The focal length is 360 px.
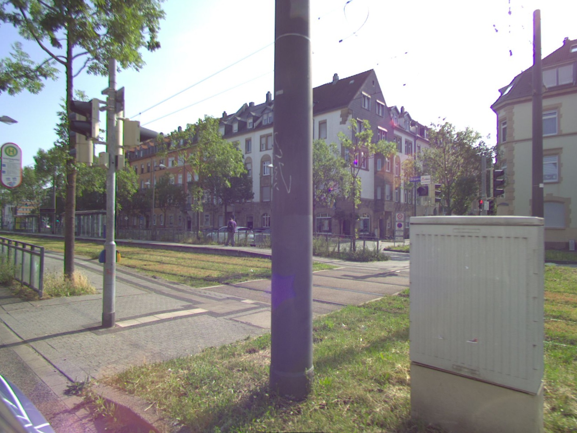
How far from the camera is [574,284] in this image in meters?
9.05

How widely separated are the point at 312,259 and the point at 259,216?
35525mm

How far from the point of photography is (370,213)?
145ft

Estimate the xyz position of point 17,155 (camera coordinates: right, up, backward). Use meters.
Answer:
(-8.62, 1.89, -11.68)

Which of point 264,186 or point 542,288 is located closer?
point 542,288

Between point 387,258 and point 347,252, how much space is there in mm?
1771

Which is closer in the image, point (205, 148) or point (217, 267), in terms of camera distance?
point (217, 267)

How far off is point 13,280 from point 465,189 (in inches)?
874

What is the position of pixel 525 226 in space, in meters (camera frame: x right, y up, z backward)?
(1.35, -0.06, -2.02)

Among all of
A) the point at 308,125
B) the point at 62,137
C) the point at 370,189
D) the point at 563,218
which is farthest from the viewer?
the point at 370,189

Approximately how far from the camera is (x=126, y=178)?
1309 inches

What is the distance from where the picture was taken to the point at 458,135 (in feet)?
77.1

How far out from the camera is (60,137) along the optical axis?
775 centimetres

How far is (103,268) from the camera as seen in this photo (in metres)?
11.3

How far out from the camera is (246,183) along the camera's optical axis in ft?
135

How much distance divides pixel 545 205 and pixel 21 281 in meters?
14.5

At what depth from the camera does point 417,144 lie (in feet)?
180

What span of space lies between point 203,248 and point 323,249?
7.32 m

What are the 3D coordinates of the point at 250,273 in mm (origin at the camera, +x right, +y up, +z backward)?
(-1192, -1773, -11517)

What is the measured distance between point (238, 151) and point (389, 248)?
12.8 m

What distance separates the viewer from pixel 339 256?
1646cm

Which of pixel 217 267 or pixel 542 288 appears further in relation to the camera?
pixel 217 267

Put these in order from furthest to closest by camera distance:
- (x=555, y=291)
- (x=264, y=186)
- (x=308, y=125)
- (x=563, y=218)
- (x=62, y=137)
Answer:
(x=264, y=186), (x=555, y=291), (x=62, y=137), (x=308, y=125), (x=563, y=218)
